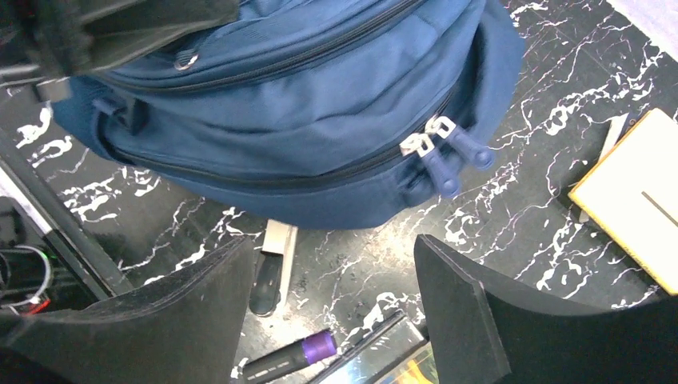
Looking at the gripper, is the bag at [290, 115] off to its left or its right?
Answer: left
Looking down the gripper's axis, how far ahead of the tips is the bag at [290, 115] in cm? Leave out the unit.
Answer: 5.9
